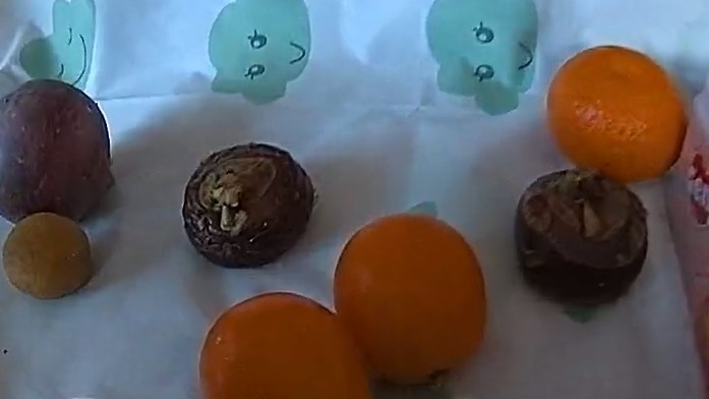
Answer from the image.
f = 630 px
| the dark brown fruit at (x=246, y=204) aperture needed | 4 centimetres |
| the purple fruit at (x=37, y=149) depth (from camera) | 18 centimetres |
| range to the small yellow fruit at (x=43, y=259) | 17 centimetres |
